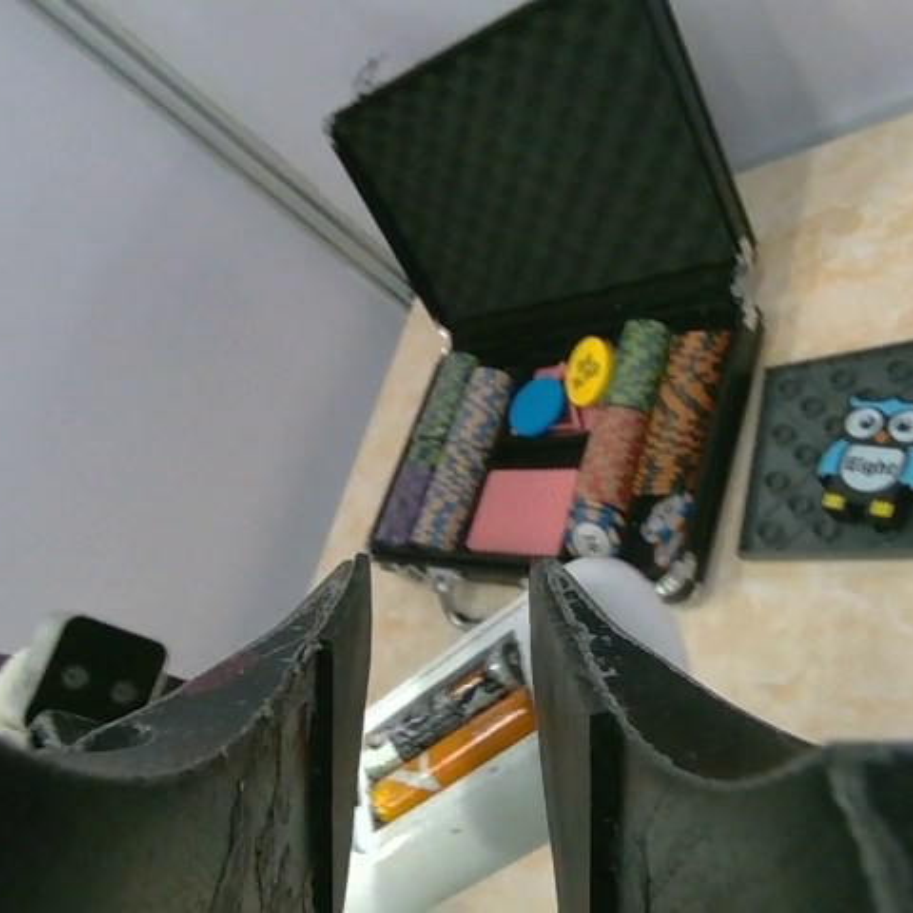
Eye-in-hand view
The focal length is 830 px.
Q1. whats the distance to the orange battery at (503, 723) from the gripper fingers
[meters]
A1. 0.031

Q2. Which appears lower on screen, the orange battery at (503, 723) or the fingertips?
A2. the orange battery at (503, 723)

